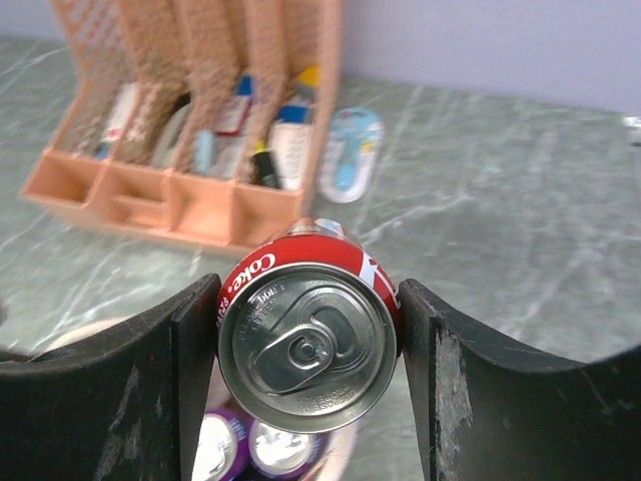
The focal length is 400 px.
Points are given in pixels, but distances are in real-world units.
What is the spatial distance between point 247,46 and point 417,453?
0.594 m

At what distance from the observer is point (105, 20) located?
53.4 centimetres

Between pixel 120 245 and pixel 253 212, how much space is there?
186 millimetres

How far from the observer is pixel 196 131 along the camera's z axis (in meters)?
0.521

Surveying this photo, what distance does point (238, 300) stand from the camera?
0.116 meters

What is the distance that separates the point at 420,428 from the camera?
114 mm

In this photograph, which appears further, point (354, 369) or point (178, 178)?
point (178, 178)

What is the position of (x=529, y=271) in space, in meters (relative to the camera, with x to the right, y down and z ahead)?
(0.265, 0.044, 0.516)

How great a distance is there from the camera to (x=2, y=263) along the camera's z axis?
1.704 ft

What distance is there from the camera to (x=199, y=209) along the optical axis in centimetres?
52.3

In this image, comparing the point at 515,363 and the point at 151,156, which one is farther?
the point at 151,156

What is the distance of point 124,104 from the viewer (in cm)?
56.8

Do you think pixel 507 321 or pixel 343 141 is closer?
pixel 507 321

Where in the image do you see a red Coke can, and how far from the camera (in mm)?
(307, 337), 117 mm

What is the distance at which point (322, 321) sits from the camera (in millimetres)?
117

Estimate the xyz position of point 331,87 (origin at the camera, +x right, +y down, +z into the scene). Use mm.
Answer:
(4, -209, 548)

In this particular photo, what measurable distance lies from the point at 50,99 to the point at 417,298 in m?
0.733

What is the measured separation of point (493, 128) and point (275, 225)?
0.366m
